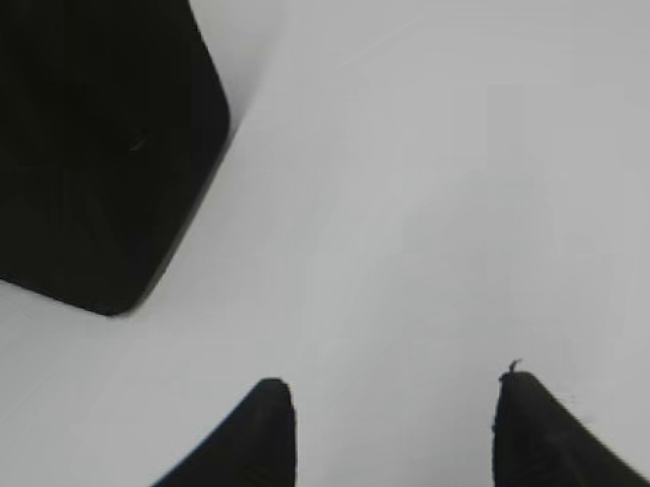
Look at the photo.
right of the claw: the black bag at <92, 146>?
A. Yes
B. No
B.

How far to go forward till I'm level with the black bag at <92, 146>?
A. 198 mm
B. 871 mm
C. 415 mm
A.

